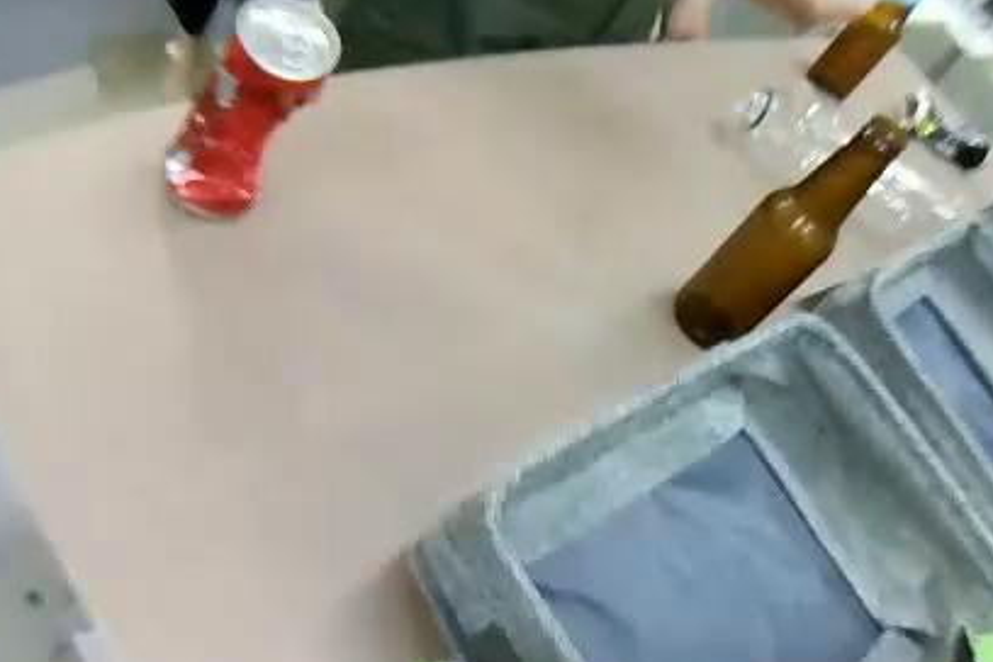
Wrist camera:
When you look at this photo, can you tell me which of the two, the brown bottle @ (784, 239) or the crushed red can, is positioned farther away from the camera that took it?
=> The brown bottle
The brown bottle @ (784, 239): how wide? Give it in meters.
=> ~0.050 m
